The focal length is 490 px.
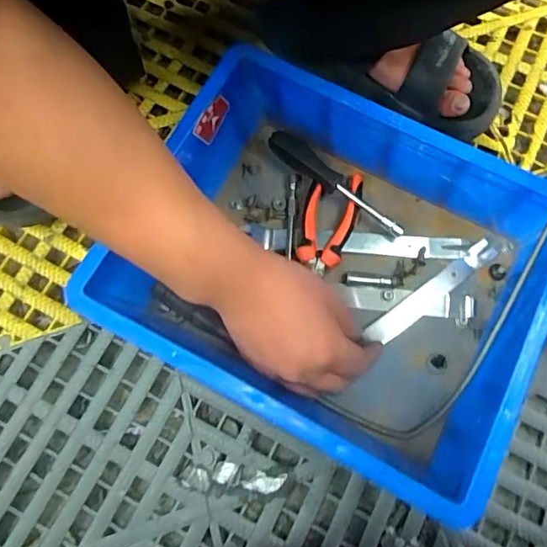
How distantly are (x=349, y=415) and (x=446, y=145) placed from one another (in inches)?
10.24

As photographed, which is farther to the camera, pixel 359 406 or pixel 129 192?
pixel 359 406

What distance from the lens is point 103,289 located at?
0.428m

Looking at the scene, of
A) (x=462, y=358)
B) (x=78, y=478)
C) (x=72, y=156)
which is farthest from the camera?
(x=78, y=478)

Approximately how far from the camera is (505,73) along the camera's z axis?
0.515m

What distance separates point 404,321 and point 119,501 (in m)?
0.308

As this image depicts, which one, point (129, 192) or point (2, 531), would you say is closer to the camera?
point (129, 192)

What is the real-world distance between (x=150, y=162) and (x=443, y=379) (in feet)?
1.085

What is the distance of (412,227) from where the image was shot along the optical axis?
503 millimetres

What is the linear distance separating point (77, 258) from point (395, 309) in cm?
33.5

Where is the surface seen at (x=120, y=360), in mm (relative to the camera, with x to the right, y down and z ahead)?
(-143, 80, 525)

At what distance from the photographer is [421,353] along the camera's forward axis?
47.6 centimetres

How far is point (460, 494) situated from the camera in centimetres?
35.3

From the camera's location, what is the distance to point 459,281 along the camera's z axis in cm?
48.0

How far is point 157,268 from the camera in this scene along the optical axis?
0.341 m

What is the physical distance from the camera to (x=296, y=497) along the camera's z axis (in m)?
0.505

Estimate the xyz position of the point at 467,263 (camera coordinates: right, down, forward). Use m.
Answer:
(0.200, -0.010, 0.479)

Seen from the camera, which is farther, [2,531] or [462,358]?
[2,531]

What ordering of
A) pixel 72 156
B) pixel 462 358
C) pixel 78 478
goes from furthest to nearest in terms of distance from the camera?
pixel 78 478 → pixel 462 358 → pixel 72 156

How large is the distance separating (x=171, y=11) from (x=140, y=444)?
1.610 ft

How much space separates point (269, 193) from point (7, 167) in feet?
0.903

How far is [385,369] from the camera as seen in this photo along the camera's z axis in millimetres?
478

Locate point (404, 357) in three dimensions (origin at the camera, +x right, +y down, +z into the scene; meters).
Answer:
(0.130, 0.080, 0.478)
